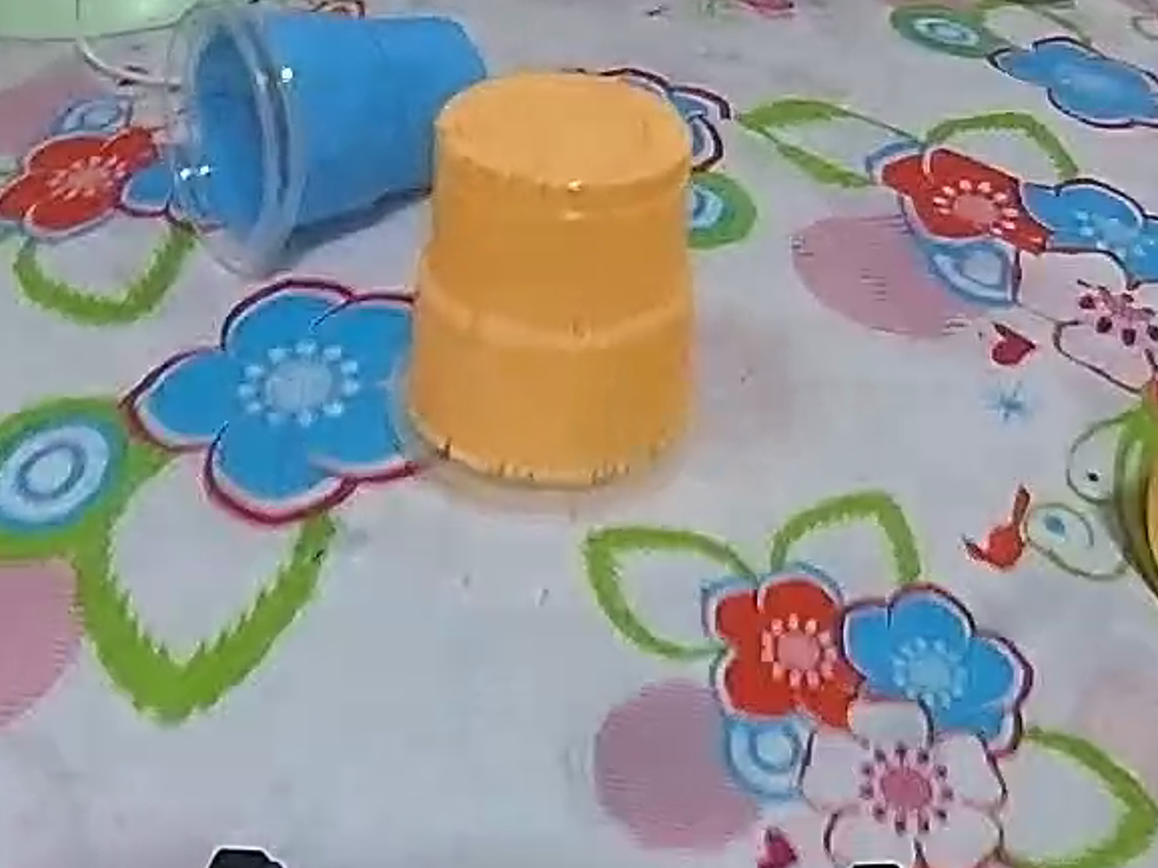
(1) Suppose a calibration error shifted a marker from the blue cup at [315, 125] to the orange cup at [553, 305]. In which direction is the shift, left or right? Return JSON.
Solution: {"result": "right"}
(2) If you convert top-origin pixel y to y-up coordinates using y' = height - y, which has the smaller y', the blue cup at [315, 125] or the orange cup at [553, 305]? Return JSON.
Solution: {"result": "the orange cup"}
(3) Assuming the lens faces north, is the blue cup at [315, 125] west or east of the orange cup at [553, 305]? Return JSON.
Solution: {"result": "west"}
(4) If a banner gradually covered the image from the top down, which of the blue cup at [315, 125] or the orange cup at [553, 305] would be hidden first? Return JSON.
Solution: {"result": "the blue cup"}
